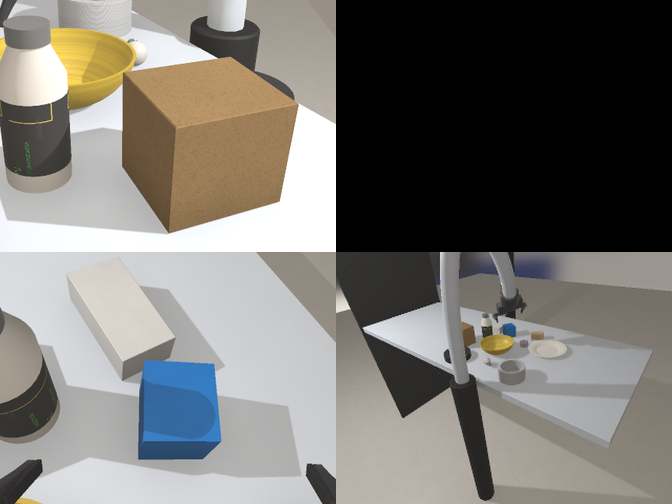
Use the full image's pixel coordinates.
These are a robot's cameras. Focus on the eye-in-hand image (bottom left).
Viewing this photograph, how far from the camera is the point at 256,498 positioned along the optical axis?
246mm

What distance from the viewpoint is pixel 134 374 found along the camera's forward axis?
275 millimetres

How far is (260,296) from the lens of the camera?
336 millimetres

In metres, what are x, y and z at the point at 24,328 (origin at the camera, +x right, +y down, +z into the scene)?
(-0.073, -0.026, 0.176)

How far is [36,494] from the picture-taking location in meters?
0.229

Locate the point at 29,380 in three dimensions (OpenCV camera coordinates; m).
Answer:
(-0.071, 0.001, 0.179)

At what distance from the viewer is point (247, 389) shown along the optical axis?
28.6cm

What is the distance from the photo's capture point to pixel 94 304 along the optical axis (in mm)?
261

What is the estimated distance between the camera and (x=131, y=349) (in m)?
0.249

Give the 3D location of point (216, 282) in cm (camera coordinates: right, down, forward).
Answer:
(5.0, -9.8, 33.5)

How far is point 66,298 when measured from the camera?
30.0cm

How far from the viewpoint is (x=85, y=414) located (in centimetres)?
25.7
